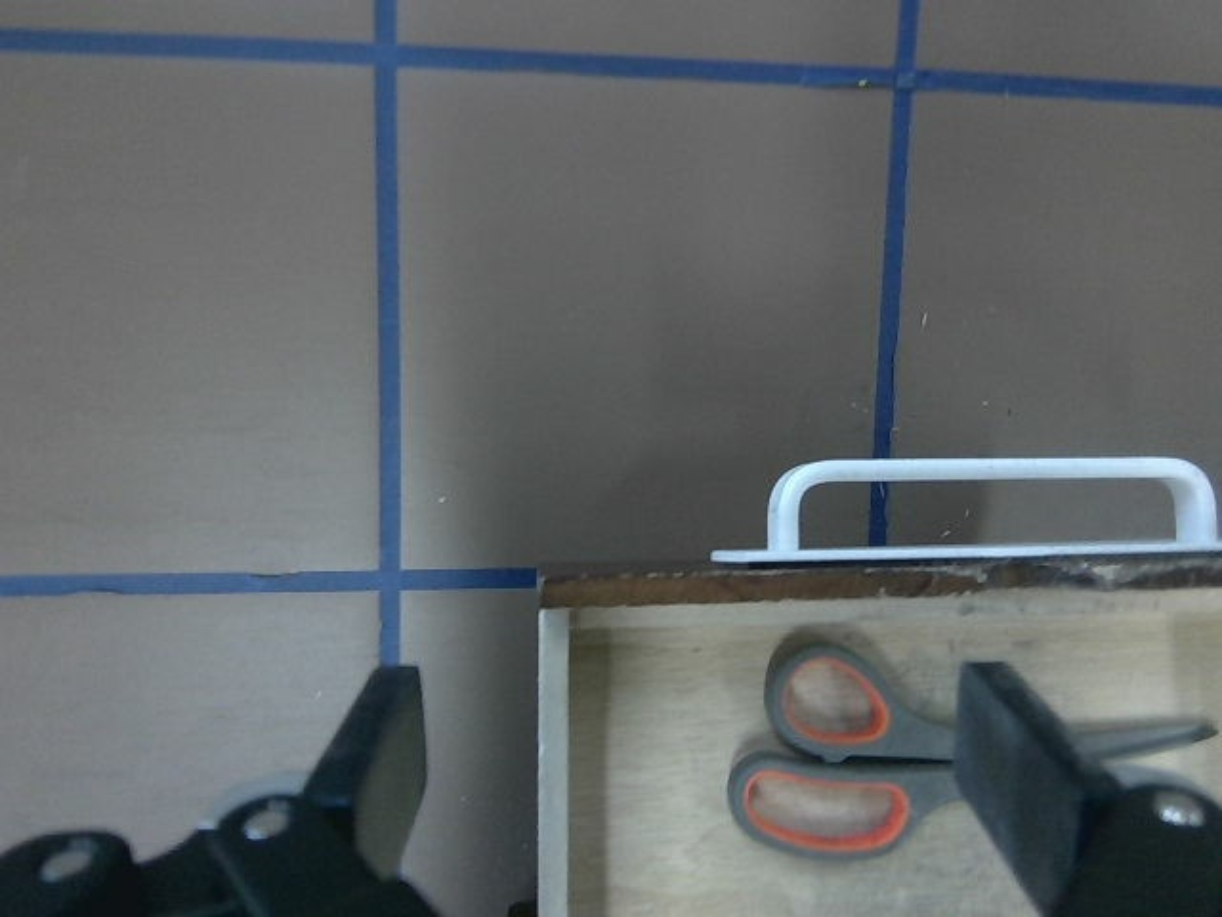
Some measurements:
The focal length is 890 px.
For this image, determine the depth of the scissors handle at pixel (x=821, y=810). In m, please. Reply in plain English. About 0.340 m from the camera.
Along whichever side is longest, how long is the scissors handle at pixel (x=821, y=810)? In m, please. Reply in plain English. My estimate is 0.075 m.
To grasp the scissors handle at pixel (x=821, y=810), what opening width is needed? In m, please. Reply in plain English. I'd estimate 0.036 m.
